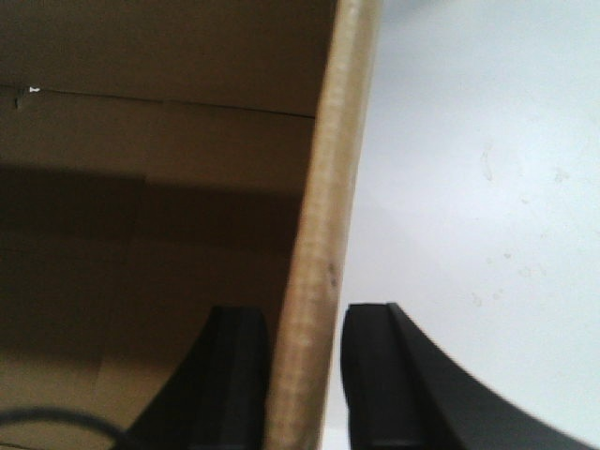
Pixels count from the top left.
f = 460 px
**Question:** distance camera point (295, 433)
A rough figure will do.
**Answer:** About 8 centimetres.

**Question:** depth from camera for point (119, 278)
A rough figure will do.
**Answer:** About 35 centimetres.

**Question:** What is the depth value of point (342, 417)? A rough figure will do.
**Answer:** About 32 centimetres.

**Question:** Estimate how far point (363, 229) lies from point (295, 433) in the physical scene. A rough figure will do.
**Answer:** About 32 centimetres.

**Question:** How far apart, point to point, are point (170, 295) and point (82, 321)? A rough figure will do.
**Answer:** About 6 centimetres.

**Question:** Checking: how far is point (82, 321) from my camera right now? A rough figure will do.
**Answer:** About 34 centimetres.

